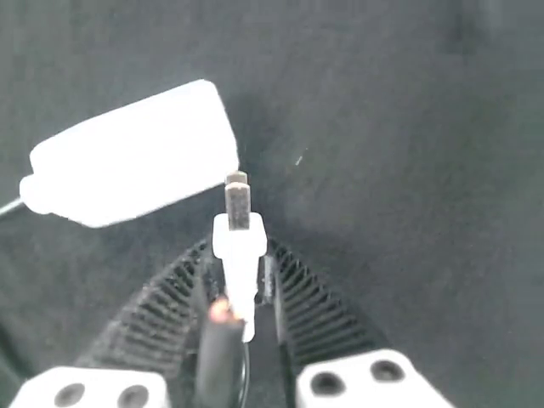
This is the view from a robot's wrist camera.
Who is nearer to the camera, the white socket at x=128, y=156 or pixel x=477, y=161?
white socket at x=128, y=156

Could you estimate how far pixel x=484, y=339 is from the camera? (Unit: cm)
15

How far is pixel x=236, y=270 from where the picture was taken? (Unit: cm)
12

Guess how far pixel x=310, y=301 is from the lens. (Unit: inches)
4

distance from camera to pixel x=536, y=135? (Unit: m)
0.15

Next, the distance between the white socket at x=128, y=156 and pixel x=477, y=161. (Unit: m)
0.12

